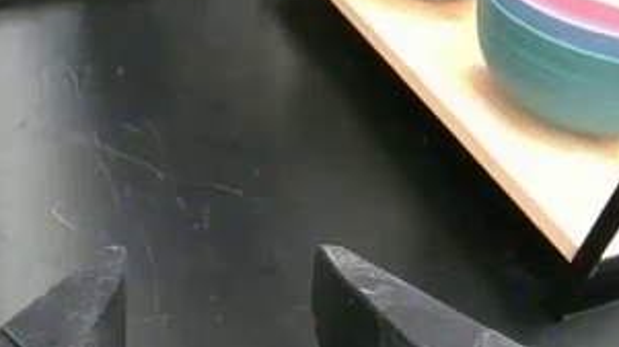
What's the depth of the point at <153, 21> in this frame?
53.9cm

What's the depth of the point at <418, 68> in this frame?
44.1cm

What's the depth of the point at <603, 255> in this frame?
35.0cm

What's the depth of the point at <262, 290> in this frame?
36.1cm

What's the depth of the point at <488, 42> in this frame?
38.7cm

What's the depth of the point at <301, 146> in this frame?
44.7cm

